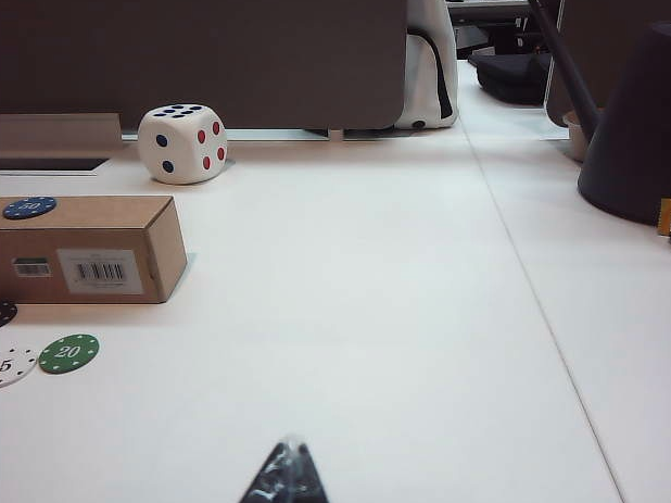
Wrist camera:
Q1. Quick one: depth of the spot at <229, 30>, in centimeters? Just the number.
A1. 68.2

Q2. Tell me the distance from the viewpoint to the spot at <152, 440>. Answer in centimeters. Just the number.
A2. 28.1

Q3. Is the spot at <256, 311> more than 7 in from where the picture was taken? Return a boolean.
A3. true

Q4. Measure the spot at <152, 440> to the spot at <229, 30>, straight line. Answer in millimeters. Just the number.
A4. 575

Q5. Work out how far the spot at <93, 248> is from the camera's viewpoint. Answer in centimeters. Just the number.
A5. 37.6

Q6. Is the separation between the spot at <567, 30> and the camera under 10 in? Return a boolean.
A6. false

